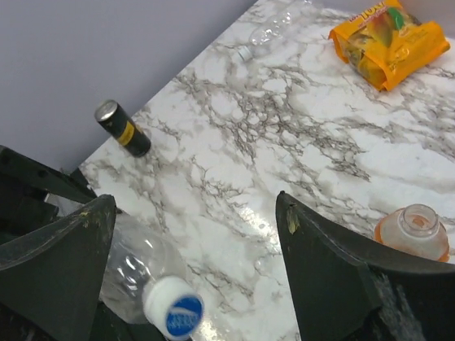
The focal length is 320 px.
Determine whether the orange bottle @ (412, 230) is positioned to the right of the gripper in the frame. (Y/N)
Y.
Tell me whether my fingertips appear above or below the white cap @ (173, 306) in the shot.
The fingertips appear above the white cap @ (173, 306) in the shot.
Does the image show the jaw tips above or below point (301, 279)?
In the image, the jaw tips are above point (301, 279).
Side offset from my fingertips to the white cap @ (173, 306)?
Roughly 0.013 m to the left.
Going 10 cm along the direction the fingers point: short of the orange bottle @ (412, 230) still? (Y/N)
N.
